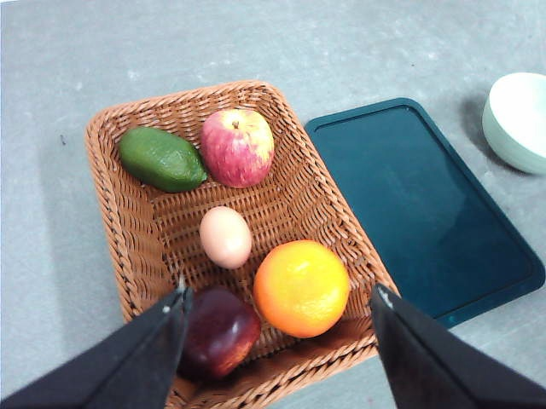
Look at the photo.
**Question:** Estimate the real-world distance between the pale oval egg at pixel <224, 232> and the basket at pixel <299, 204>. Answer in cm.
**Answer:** Roughly 8.8 cm.

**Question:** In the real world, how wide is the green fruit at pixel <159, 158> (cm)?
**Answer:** Roughly 5.2 cm.

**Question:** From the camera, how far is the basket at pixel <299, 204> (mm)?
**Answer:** Roughly 385 mm.

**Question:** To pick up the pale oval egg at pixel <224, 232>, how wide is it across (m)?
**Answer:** Roughly 0.044 m.

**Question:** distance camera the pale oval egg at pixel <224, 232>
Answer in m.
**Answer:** Roughly 0.332 m.

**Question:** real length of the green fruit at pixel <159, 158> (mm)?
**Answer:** Roughly 85 mm.

